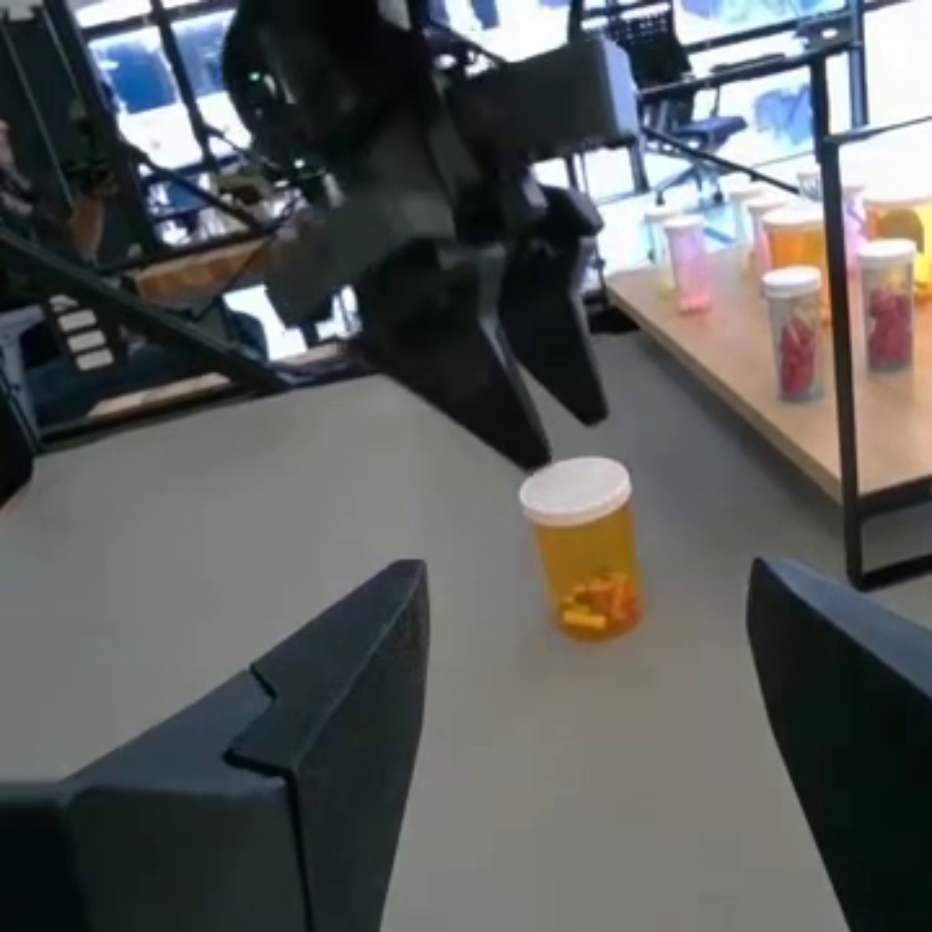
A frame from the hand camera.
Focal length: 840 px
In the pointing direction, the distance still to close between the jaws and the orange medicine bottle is twenty-one centimetres.
